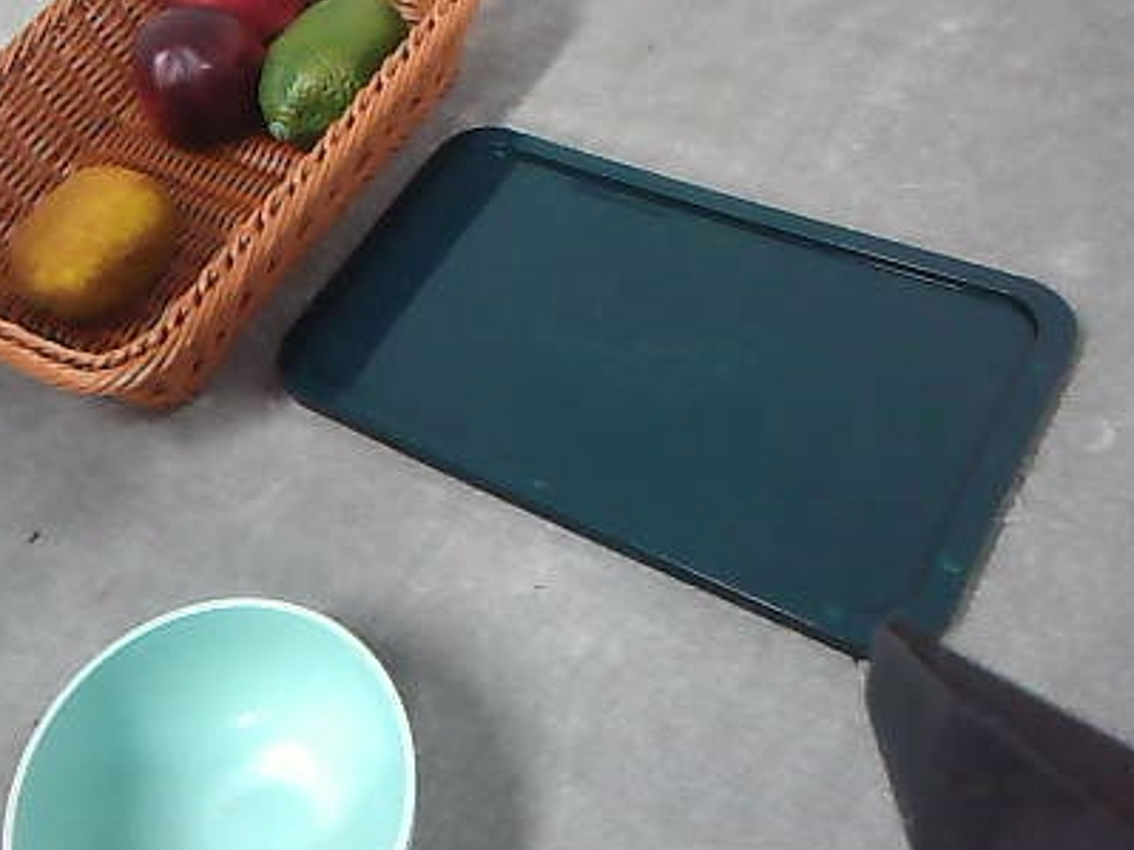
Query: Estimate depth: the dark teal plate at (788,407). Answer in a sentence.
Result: The z-distance from the camera to the dark teal plate at (788,407) is 0.458 metres.
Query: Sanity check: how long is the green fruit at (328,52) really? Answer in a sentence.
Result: The longest visible dimension of the green fruit at (328,52) is 0.074 metres.
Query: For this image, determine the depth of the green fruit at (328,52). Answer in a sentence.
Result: Looking through the camera, the green fruit at (328,52) is about 0.544 metres away.
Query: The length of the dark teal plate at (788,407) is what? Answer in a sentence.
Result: Measured along its longest side, the dark teal plate at (788,407) is about 0.264 metres.
